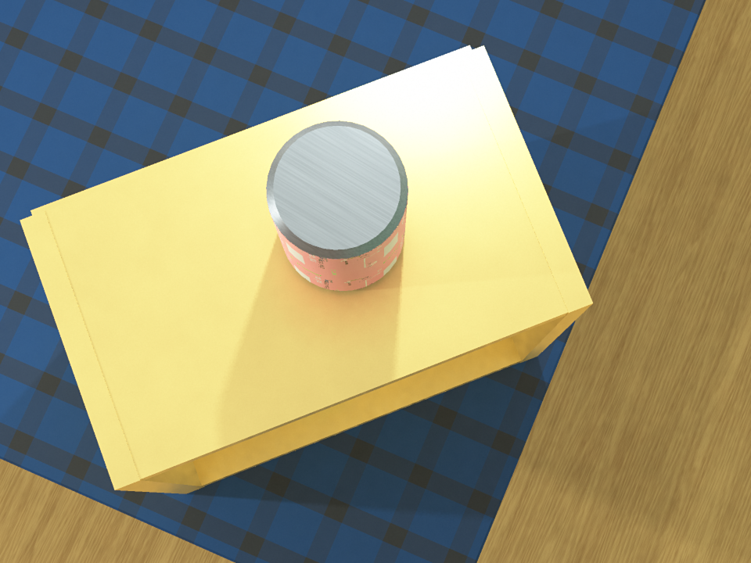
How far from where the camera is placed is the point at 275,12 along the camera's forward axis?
3.584 ft

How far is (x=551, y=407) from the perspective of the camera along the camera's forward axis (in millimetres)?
1874

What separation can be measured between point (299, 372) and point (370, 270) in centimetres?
8.5

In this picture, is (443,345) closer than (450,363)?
Yes

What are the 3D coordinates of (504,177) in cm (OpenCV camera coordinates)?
(7.8, -6.3, 78.1)

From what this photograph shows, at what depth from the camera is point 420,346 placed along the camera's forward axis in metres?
0.764

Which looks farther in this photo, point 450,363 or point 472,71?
point 450,363

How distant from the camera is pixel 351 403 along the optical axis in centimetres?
102.0

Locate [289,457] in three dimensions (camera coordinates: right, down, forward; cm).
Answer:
(-6.9, 14.0, 102.9)

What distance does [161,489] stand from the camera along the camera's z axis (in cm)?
87.8

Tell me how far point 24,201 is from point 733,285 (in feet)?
3.844

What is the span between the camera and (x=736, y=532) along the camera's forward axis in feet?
6.043

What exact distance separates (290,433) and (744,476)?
41.02 inches

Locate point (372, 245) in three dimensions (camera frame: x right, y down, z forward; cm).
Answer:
(-0.1, -1.8, 66.5)

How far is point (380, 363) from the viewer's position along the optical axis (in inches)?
30.02

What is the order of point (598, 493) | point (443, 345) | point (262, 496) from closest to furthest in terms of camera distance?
point (443, 345) < point (262, 496) < point (598, 493)

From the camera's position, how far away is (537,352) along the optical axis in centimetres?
99.7

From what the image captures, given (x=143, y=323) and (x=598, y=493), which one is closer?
(x=143, y=323)

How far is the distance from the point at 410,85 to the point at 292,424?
0.336 m

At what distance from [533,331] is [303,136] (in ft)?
1.012

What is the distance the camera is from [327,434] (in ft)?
3.333

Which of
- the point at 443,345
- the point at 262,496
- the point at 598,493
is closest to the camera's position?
the point at 443,345

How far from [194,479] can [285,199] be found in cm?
38.0
